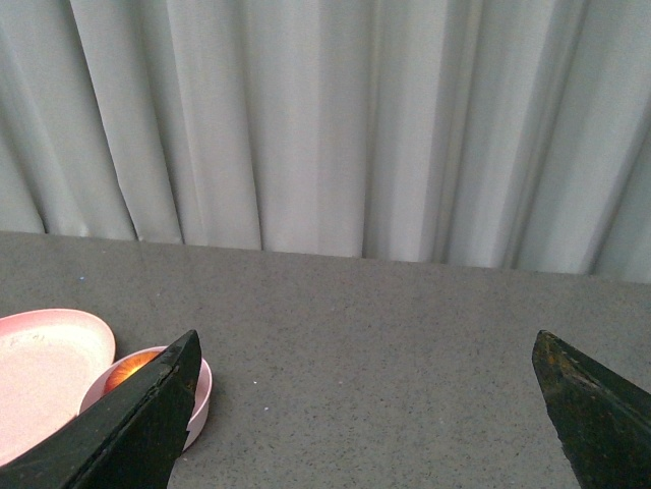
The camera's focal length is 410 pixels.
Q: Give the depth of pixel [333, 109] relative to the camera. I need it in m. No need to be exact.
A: roughly 0.56 m
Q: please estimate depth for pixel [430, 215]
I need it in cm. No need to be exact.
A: roughly 64 cm
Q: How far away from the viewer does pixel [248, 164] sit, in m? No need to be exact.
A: roughly 0.62 m
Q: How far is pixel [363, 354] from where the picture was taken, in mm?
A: roughly 490 mm
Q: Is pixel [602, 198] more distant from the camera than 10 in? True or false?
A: true
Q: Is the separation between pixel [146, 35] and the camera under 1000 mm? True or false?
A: true
